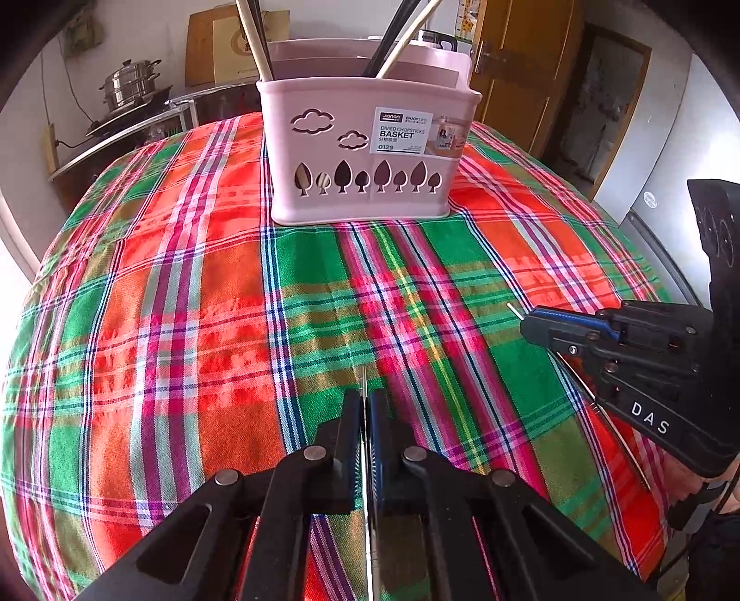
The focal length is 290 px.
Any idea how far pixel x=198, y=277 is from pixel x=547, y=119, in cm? Looks like 196.5 cm.
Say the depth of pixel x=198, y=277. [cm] Approximately 16.0 cm.
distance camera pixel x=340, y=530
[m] The depth is 0.096 m.
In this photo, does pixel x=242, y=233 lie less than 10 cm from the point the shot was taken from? no
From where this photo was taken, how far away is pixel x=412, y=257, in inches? 7.3 in from the camera.
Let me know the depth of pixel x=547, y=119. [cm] Around 112.1 cm.
